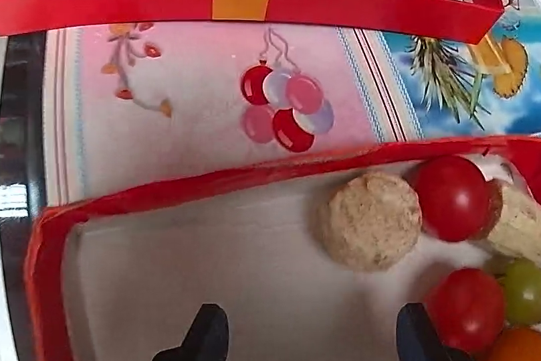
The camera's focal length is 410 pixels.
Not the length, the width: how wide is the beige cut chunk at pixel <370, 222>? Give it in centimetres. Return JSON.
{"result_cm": 4}
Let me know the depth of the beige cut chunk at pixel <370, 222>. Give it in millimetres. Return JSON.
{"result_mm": 132}
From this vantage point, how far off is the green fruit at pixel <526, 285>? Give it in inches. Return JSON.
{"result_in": 6}
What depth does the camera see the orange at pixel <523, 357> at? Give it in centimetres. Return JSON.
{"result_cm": 13}
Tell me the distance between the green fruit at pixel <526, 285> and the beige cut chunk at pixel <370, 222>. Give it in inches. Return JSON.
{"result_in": 3}
